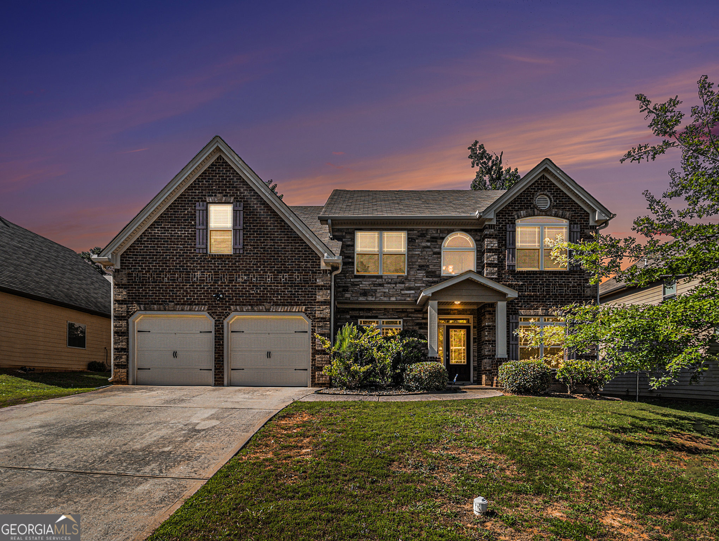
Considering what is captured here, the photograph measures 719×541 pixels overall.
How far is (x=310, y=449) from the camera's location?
760 cm

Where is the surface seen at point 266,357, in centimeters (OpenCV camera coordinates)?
(-309, 289, 1423)

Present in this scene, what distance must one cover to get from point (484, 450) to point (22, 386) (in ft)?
48.4

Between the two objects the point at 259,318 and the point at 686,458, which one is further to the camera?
the point at 259,318

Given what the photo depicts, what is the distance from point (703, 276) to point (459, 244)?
7.46 metres

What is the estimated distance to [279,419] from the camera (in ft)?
30.7

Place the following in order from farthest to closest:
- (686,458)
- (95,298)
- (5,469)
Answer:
(95,298) → (686,458) → (5,469)

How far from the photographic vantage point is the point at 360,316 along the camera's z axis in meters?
16.4

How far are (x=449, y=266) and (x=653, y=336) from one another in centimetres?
805

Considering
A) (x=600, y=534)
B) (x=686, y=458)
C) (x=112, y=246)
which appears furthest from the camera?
(x=112, y=246)

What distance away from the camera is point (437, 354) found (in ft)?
47.8

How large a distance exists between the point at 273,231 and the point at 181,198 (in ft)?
11.2

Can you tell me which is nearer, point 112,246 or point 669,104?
point 669,104

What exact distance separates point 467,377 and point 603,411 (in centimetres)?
604

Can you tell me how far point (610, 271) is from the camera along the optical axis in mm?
11094

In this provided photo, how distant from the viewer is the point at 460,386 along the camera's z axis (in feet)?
50.9

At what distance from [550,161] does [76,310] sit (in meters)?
22.1

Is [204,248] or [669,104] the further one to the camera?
[204,248]

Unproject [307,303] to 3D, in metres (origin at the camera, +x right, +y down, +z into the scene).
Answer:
(-1.72, 1.11, 14.23)

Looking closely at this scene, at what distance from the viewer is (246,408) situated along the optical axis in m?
10.4

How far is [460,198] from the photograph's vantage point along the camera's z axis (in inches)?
738

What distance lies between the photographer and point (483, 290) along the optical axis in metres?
14.7

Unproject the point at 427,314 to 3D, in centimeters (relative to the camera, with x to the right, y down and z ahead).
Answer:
(253, 162, 1583)
